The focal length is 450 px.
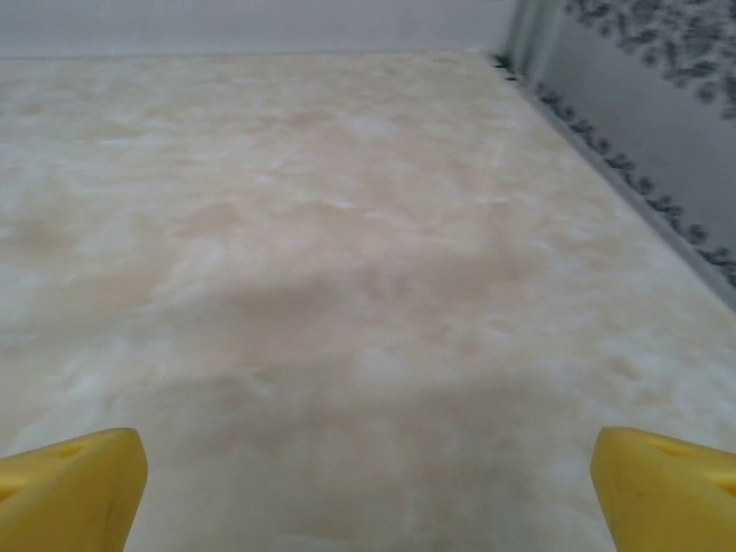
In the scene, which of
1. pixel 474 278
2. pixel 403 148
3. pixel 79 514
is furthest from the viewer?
pixel 403 148

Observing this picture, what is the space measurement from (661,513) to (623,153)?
0.385 meters

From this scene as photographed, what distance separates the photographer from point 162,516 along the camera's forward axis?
0.146 m

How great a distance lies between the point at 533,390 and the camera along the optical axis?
19.0cm

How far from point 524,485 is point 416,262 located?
116 millimetres

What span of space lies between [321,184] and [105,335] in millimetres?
144

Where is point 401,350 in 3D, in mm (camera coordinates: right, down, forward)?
(15, 30, 198)

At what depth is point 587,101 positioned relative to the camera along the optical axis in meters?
0.420

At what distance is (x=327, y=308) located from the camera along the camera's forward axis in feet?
0.691

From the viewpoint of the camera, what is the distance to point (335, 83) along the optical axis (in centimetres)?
37.1

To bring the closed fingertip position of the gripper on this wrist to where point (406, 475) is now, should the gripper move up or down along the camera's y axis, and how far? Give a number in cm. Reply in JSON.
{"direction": "down", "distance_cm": 3.4}

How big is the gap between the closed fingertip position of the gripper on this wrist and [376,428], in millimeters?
82

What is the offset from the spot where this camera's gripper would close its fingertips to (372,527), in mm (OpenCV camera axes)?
(1, 46, 56)

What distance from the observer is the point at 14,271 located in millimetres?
210

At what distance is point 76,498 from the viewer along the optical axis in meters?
0.074

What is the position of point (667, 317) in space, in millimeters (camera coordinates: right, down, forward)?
(149, 18, 223)

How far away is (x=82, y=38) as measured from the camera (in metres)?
0.386

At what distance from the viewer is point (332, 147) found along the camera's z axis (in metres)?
0.304

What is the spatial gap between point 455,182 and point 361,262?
0.098m

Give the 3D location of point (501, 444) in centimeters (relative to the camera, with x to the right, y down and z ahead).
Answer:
(5.1, 6.3, 17.2)

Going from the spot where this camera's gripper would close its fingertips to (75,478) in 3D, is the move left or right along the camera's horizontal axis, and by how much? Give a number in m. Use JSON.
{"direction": "left", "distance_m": 0.049}

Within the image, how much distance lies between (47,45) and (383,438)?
0.435m

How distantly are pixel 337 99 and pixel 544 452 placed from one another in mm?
290

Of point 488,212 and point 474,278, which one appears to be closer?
point 474,278

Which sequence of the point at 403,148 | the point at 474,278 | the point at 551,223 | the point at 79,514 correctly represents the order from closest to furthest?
the point at 79,514
the point at 474,278
the point at 551,223
the point at 403,148

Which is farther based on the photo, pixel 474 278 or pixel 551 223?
pixel 551 223
